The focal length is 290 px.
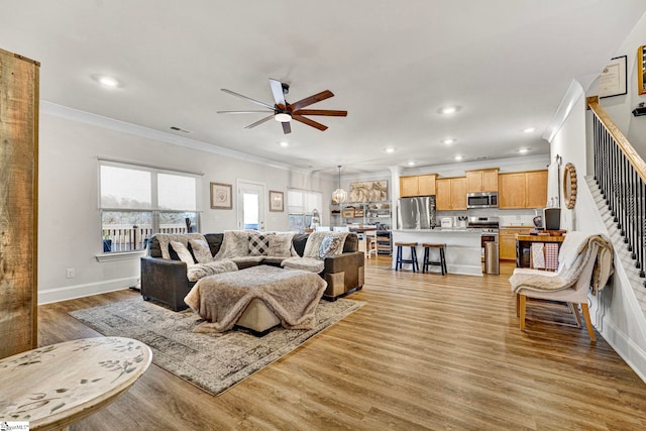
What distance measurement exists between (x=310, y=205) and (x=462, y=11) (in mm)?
7326

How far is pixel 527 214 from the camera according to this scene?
7.60 m

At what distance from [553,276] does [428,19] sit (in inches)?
110

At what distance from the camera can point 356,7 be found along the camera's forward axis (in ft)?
7.11

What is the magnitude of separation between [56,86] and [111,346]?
3918 mm

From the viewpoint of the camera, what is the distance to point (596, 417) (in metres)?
1.62

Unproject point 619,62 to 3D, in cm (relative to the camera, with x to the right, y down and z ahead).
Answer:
(366, -190, 355)

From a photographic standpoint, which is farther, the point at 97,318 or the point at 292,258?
the point at 292,258

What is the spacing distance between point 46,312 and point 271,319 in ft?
9.73

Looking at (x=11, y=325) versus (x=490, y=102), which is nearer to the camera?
(x=11, y=325)

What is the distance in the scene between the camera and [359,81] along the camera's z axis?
10.9 feet

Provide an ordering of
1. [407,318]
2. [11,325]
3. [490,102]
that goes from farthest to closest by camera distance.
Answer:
[490,102]
[407,318]
[11,325]

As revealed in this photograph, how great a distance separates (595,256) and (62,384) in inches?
142

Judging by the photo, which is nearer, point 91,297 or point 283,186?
point 91,297

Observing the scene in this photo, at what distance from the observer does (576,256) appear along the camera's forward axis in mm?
2652

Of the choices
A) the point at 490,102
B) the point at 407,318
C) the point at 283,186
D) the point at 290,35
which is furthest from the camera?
the point at 283,186

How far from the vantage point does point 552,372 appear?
2066mm

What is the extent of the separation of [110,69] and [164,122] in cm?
162

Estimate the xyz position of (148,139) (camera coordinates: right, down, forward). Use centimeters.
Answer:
(-304, -132, 500)

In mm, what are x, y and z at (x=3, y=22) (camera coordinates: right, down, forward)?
(-2592, -1564, 2326)

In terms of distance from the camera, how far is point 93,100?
3807mm

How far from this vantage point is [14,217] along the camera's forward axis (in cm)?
108

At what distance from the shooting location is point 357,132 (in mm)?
5285
